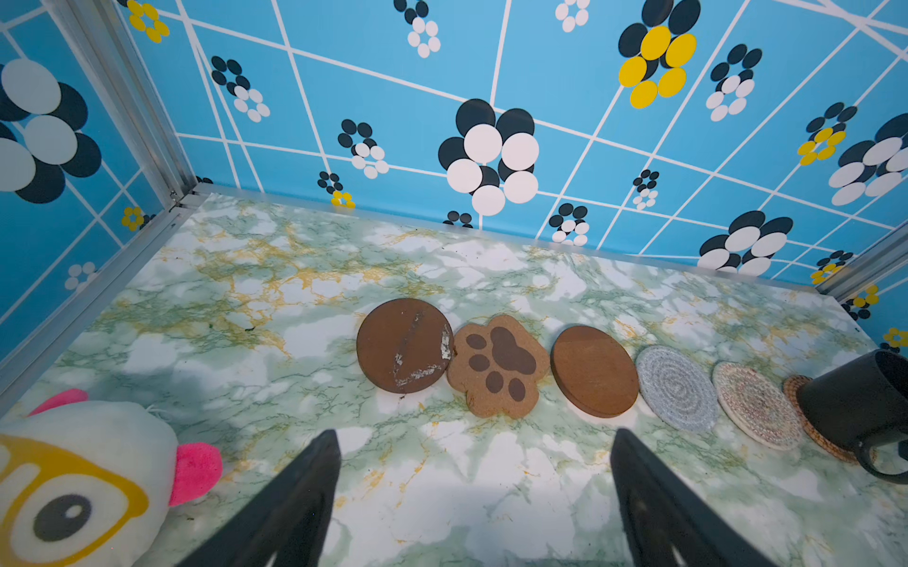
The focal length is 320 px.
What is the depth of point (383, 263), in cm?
45.9
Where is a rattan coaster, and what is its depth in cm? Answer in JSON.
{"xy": [758, 408], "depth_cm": 40.8}
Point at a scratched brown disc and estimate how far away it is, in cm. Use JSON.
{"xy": [405, 331], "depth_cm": 38.2}
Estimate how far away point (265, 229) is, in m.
0.461
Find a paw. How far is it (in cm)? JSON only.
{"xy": [499, 365], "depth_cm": 38.1}
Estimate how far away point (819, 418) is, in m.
0.402
